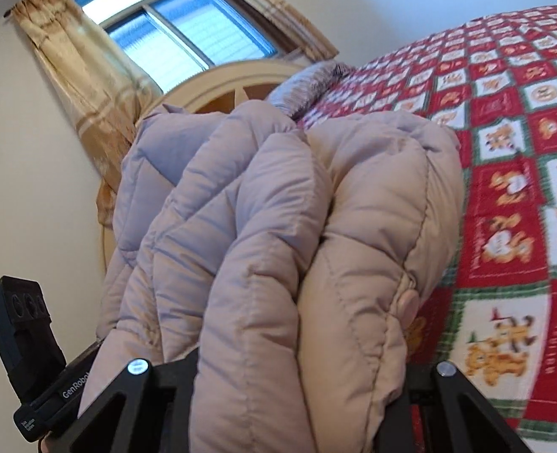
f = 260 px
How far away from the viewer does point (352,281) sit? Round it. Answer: 3 inches
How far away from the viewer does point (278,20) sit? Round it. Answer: 56 inches
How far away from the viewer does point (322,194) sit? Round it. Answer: 4 inches
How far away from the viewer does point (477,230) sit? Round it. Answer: 7 inches
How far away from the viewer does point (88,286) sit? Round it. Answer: 35 inches
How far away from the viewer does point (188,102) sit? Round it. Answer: 45 inches
